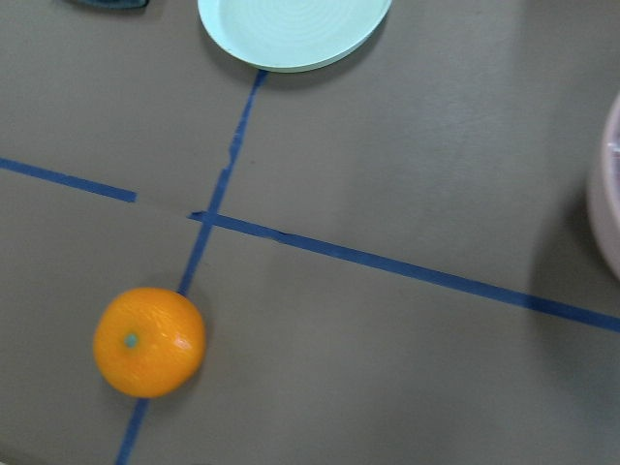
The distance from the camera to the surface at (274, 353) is 33.6 cm.
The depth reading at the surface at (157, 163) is 39.3 cm.
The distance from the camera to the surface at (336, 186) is 36.5 cm.
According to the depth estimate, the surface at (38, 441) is 34.1 cm from the camera.
